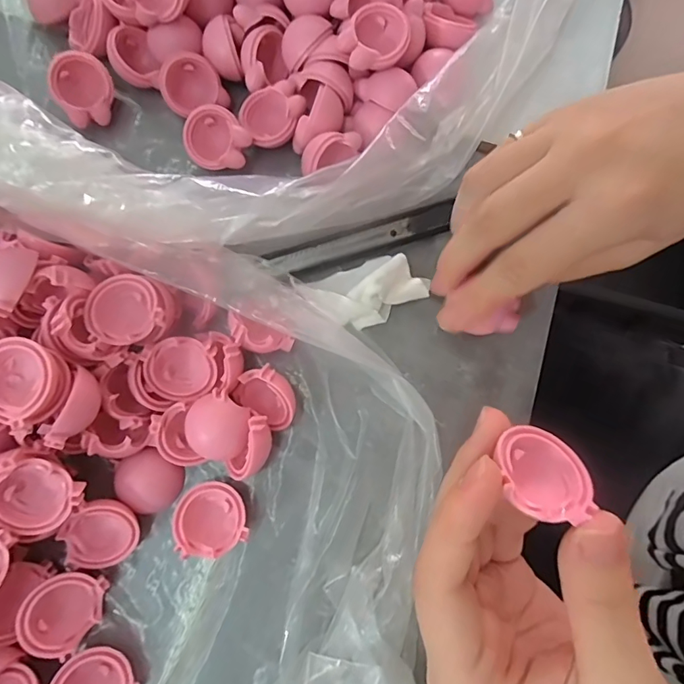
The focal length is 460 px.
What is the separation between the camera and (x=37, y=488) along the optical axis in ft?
0.586

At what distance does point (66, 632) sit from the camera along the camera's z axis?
0.610 ft

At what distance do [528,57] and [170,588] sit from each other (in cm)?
31.4

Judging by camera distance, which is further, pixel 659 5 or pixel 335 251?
pixel 659 5

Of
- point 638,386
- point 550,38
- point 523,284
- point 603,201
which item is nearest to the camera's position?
point 603,201

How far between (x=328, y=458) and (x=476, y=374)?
81mm

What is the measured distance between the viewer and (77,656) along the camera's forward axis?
0.596 ft

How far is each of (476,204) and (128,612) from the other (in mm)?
225

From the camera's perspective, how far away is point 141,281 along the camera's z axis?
19.0cm

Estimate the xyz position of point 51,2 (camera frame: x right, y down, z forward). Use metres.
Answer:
(-0.154, -0.181, 0.237)

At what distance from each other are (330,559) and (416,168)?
0.181 meters

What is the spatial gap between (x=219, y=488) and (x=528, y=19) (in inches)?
11.22

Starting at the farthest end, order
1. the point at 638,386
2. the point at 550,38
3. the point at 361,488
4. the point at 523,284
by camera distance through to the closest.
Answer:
the point at 638,386, the point at 550,38, the point at 361,488, the point at 523,284

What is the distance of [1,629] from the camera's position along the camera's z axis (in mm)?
181

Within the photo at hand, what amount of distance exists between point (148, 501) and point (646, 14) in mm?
1895

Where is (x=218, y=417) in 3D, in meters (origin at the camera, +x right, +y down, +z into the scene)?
(-0.051, 0.031, 0.191)

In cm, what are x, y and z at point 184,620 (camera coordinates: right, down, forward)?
(-6.7, 11.8, 19.6)

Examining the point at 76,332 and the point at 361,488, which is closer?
the point at 76,332

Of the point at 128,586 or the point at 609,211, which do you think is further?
the point at 128,586

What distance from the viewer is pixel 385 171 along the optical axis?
0.216 meters

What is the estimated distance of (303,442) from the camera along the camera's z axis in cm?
21.2

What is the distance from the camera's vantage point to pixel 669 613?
9.18 inches

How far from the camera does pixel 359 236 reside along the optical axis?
0.222 meters
